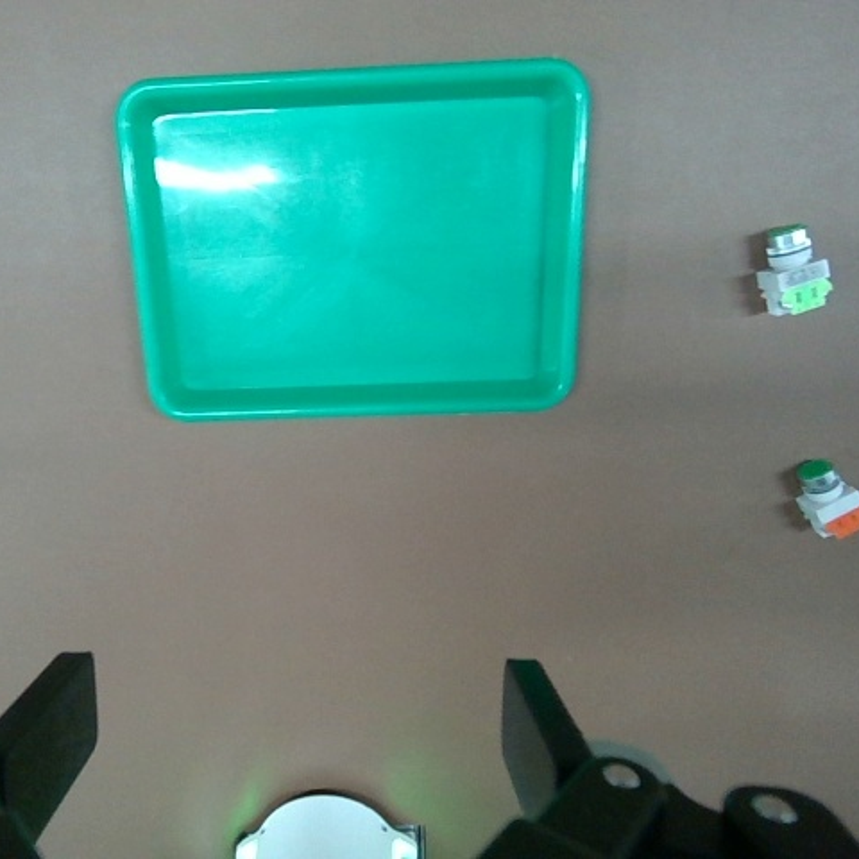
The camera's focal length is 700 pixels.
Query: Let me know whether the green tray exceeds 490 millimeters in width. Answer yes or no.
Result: no
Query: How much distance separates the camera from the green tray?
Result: 538 millimeters
